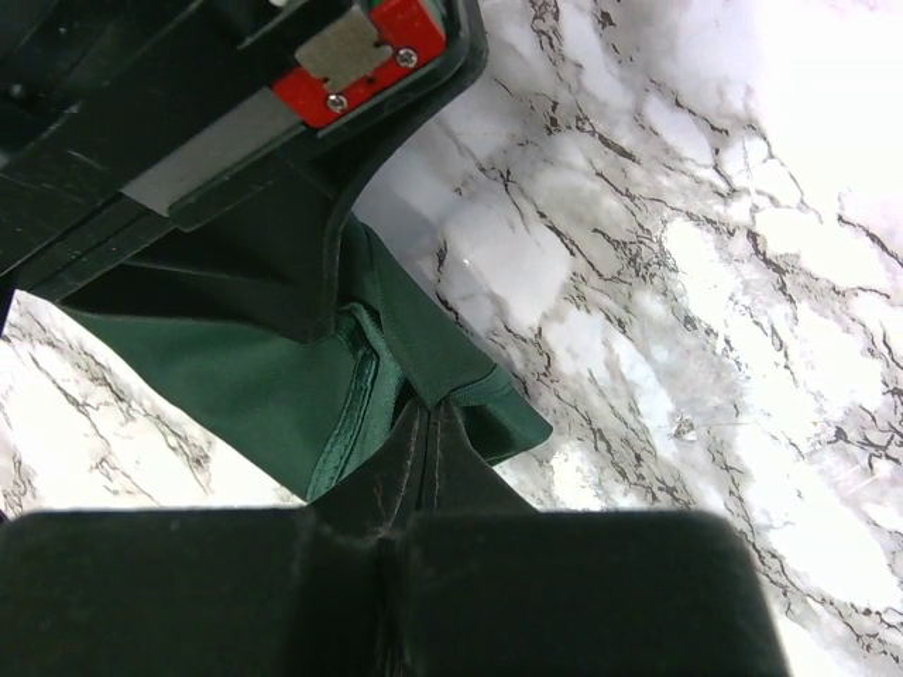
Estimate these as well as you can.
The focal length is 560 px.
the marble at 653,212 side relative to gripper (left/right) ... right
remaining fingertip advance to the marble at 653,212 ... 46mm
